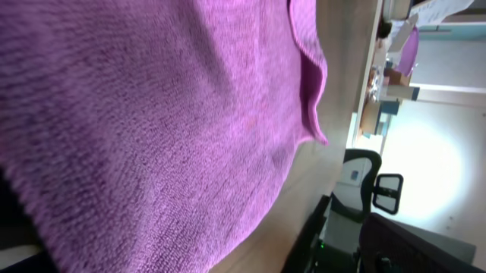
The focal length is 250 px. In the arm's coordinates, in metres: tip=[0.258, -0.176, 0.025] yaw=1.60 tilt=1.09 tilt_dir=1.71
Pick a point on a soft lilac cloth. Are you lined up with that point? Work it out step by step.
Soft lilac cloth: pixel (161, 91)
Spot straight below the gripper: (173, 198)
Gap right in the image ≈ 0.001 m
Gap up in the image ≈ 0.048 m
Image right, in the arm's axes = (cos(yaw), sin(yaw)) = (cos(1.60), sin(1.60)) = (-0.029, 1.000)
Image up, in the arm's axes = (-sin(yaw), cos(yaw)) = (-1.000, -0.029)
Move = gap right × image right + gap up × image up = 0.001 × (-0.029, 1.000) + 0.048 × (-1.000, -0.029) = (-0.048, 0.000) m
New position = tip + move = (0.258, -0.176) + (-0.048, 0.000) = (0.210, -0.176) m
Distance to move = √((-0.048)² + 0.000²) = 0.048 m
Lined up (within 0.02 m)? 0.048 ≥ 0.02, so no
